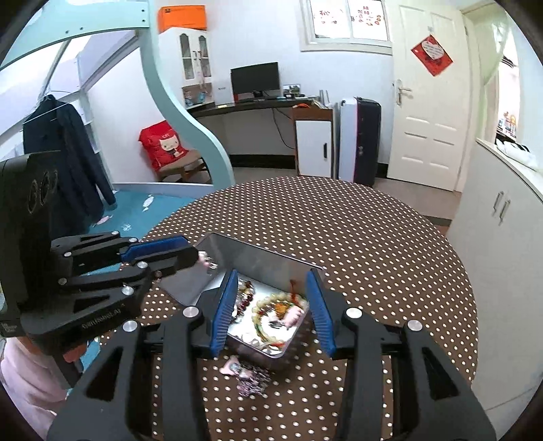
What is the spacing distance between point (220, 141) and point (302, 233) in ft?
7.790

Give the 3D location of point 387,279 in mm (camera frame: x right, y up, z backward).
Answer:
(152, -76, -238)

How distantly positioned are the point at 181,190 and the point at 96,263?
3.166 feet

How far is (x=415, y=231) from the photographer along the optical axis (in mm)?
296

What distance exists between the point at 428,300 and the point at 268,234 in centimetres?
26.2

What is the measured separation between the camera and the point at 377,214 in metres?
0.345

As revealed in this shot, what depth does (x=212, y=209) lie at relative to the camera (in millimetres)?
420

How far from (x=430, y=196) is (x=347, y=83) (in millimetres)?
1338

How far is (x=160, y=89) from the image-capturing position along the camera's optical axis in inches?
26.62

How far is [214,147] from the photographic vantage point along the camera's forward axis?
30.61 inches

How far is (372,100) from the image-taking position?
1468 millimetres

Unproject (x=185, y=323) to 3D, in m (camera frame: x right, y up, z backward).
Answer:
(-0.032, -0.039, -0.068)

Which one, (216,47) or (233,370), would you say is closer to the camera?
(233,370)

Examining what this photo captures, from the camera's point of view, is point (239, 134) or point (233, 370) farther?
point (239, 134)

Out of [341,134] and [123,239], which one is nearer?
[123,239]

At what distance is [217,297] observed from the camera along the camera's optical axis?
0.091 m

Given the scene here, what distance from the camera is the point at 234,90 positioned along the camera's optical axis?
188.2 cm

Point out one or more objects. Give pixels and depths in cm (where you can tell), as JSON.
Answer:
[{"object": "metal tin", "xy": [258, 249], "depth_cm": 21.8}, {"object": "tangled chain", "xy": [253, 380]}, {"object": "brown dotted tablecloth", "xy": [373, 257], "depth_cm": 27.0}, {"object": "charm", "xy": [205, 261], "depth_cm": 16.2}]
